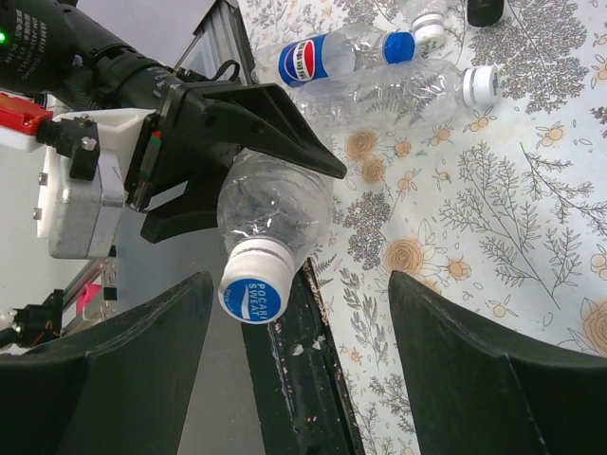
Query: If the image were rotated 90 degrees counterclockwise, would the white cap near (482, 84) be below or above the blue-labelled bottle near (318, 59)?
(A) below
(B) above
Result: B
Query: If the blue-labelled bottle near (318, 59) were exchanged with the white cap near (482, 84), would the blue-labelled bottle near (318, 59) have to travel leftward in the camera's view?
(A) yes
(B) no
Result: B
